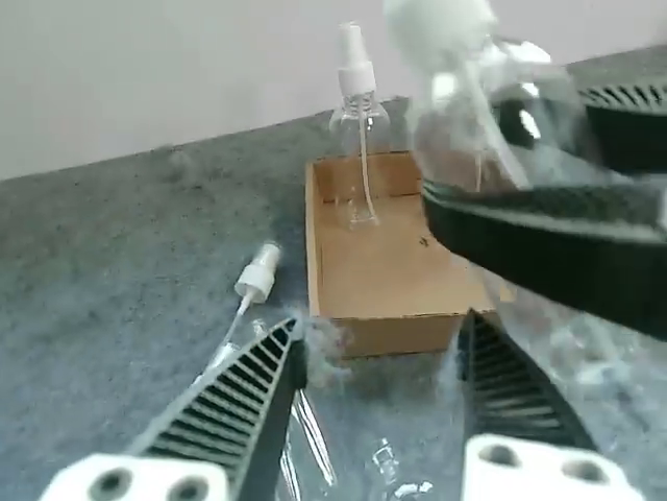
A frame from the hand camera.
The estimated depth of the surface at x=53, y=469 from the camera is 24.9 cm.
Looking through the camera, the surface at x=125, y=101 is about 42.0 cm away.
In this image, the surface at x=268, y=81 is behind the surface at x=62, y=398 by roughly 16.6 cm.
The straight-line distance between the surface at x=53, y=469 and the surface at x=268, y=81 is 34.7 cm.
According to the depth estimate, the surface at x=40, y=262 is 35.8 cm from the camera.
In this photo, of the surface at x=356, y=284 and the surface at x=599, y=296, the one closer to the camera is the surface at x=599, y=296.
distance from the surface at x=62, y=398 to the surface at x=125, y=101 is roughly 26.2 cm
